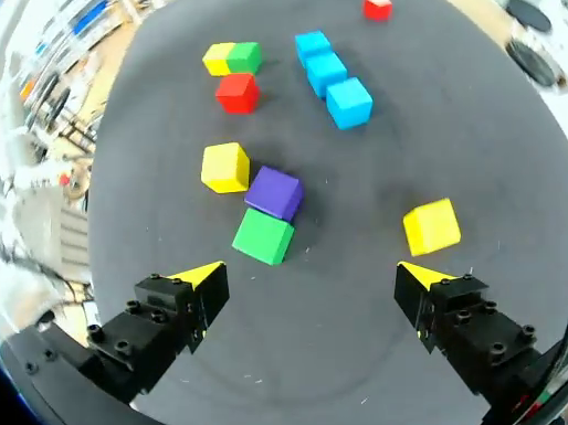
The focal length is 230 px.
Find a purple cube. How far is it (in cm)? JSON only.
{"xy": [274, 192], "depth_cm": 15.5}
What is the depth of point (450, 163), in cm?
18.9
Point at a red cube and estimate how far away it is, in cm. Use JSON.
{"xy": [238, 92], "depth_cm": 19.2}
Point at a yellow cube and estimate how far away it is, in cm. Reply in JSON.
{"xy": [431, 227], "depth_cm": 14.1}
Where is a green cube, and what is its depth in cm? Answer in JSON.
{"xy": [262, 238], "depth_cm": 14.5}
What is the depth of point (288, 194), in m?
0.155
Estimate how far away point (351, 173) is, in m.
0.191
